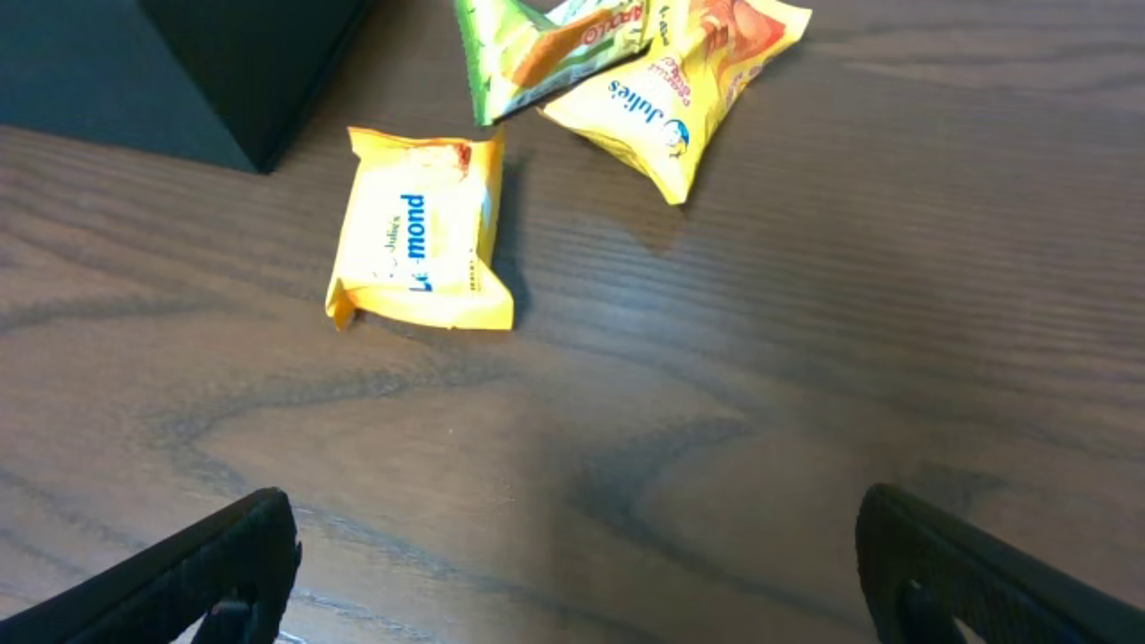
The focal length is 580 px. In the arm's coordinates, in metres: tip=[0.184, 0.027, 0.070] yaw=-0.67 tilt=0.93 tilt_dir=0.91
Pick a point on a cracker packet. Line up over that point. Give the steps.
Cracker packet: at (534, 50)
Spot straight below the gripper: (568, 576)
Error right in the picture ≈ -0.015 m
Error up in the picture ≈ 0.187 m
Picture right, in the arm's axes = (cos(yaw), sin(yaw)) = (cos(-0.67), sin(-0.67)) = (0.784, -0.621)
Picture up, in the arm's axes = (-sin(yaw), cos(yaw)) = (0.621, 0.784)
Move = error right * picture right + error up * picture up = -0.015 * (0.784, -0.621) + 0.187 * (0.621, 0.784) = (0.104, 0.156) m
New position = tip + move = (0.184, 0.027) + (0.104, 0.156) = (0.288, 0.183) m
Distance to move = sqrt(0.104^2 + 0.156^2) = 0.187 m
Lined up already (within 0.02 m)? 0.187 >= 0.02, so no
